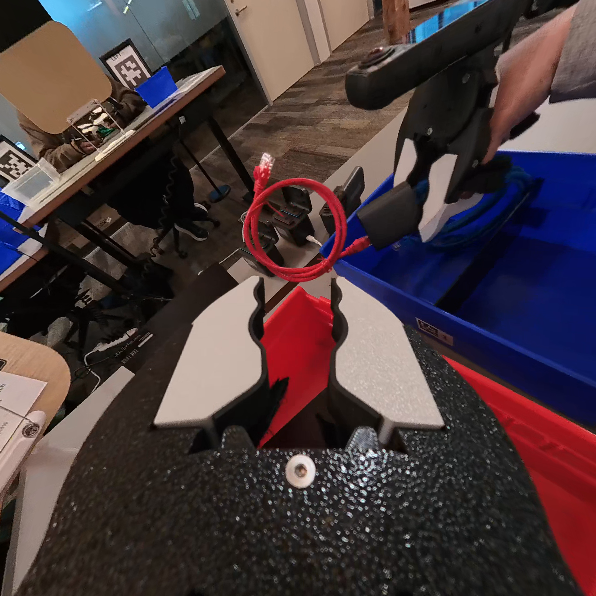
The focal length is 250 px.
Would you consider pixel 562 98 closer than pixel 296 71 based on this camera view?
Yes

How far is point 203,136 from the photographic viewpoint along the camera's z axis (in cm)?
332.8

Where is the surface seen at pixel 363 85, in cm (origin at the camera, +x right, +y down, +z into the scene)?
(4.7, -15.0, 17.6)

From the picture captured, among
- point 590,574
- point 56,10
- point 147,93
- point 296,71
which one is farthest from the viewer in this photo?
point 296,71

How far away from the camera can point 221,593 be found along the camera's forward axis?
3.6cm

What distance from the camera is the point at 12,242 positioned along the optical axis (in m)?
1.344

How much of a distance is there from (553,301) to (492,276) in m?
0.061

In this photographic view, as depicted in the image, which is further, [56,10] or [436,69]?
[56,10]

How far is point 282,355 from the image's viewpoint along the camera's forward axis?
0.313 meters

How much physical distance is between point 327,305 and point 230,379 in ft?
0.671

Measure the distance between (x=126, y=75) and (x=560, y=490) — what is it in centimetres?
272.7

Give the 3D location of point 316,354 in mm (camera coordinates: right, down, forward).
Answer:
(25, 78, 346)

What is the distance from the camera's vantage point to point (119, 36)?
243.4 cm

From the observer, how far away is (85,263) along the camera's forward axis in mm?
1215

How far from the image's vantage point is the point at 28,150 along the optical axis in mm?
2384

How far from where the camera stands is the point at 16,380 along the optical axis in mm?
256

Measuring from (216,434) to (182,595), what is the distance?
0.095ft
